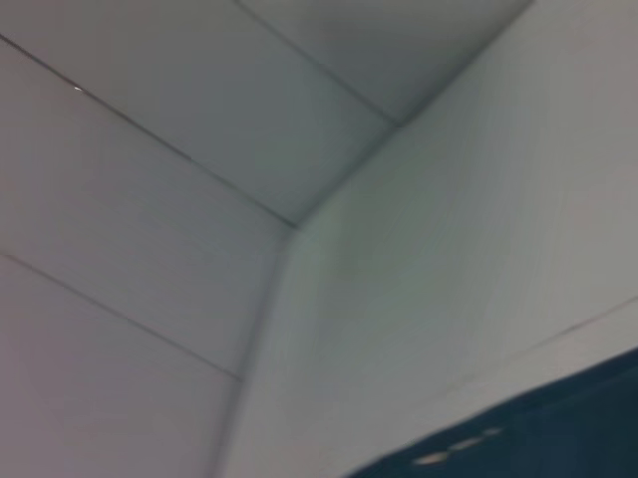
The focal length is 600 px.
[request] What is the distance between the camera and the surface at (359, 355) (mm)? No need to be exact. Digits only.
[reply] 687
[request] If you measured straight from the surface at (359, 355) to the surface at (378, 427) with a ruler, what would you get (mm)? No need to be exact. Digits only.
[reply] 122
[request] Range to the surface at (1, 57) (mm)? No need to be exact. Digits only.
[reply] 1108
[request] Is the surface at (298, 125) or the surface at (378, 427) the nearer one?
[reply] surface at (378, 427)
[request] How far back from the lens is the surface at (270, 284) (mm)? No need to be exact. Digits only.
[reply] 1128
